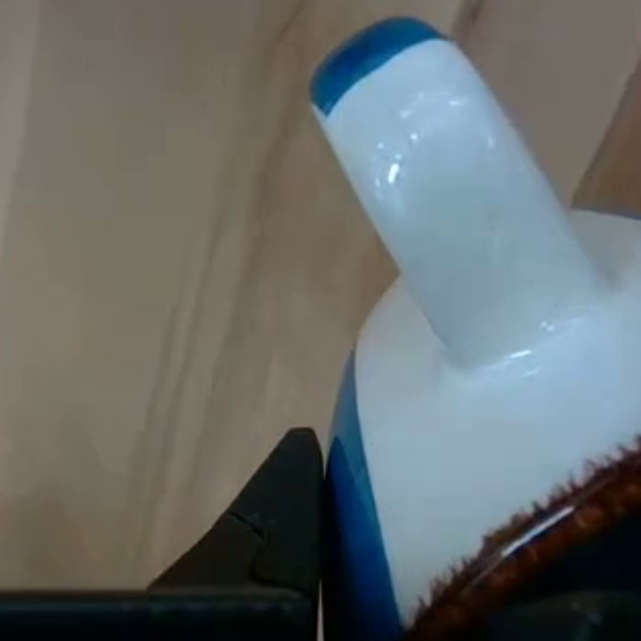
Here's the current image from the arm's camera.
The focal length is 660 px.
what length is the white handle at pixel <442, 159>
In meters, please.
0.034 meters.
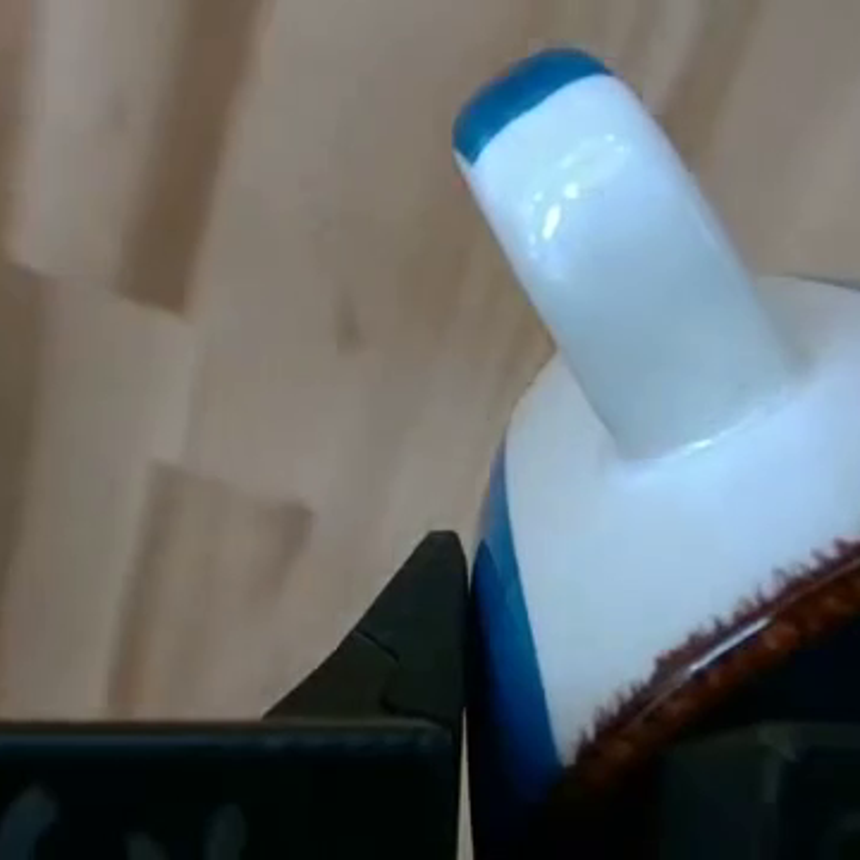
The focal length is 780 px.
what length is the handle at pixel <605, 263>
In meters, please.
0.035 meters.
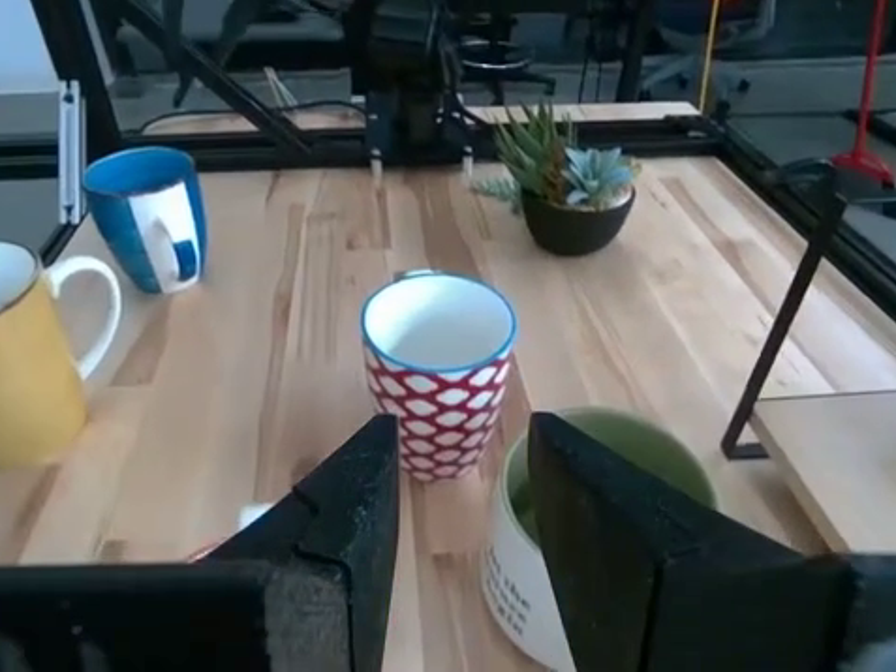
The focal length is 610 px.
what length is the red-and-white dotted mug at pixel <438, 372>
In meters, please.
0.124 meters.
